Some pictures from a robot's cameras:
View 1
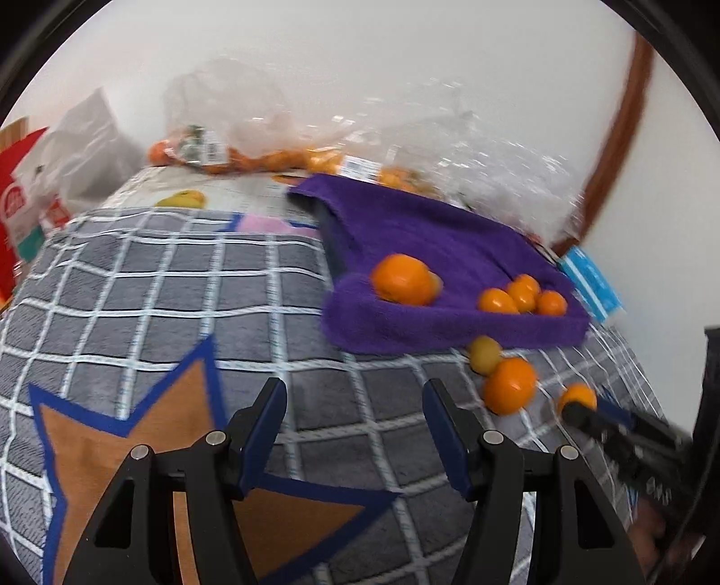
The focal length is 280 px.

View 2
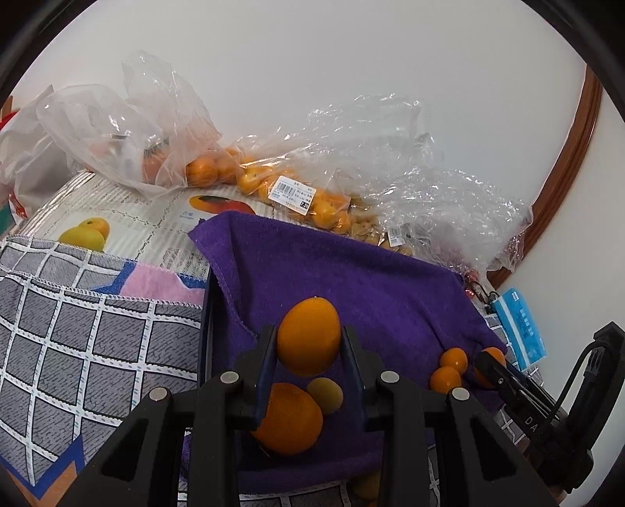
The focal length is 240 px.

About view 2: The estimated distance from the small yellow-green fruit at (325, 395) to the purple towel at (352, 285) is 13.9 centimeters.
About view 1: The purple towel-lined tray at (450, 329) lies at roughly 17.3 centimeters from the camera.
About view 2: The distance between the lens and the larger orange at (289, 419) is 9.8 centimeters.
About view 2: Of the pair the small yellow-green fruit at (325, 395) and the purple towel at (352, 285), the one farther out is the purple towel.
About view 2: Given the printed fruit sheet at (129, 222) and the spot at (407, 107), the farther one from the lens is the spot at (407, 107).
